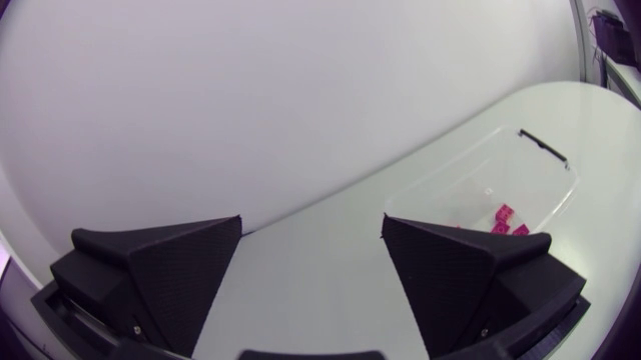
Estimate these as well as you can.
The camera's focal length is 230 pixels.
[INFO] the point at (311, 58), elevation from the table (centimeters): 37.4
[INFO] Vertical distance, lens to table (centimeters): 42.6
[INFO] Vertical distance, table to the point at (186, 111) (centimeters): 44.2
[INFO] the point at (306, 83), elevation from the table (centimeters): 32.6
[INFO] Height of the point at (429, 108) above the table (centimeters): 10.2
